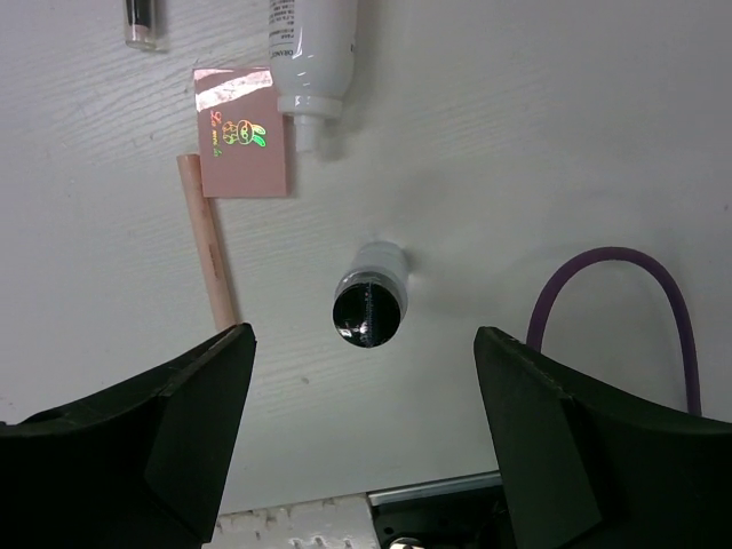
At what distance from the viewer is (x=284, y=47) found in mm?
217

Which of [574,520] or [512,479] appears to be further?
[512,479]

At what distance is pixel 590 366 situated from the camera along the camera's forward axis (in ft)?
0.92

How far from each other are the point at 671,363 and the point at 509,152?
164 mm

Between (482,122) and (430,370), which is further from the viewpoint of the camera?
(430,370)

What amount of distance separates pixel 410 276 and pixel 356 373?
75mm

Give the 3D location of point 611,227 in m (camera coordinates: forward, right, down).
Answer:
(0.258, 0.144, -0.026)

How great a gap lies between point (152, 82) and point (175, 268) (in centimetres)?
11.3

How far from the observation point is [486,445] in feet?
0.98

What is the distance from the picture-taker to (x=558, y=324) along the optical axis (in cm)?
27.5

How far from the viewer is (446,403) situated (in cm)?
29.5

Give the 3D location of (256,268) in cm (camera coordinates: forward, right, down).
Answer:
(28.6, -6.7, -0.3)

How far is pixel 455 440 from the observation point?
30.1 cm

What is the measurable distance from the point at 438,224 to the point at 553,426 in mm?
191

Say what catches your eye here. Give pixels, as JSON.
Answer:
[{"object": "little glass vial", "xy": [368, 307]}]

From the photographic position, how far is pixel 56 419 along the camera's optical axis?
0.07 metres

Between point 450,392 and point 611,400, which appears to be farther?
point 450,392

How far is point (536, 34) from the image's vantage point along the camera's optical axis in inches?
9.41
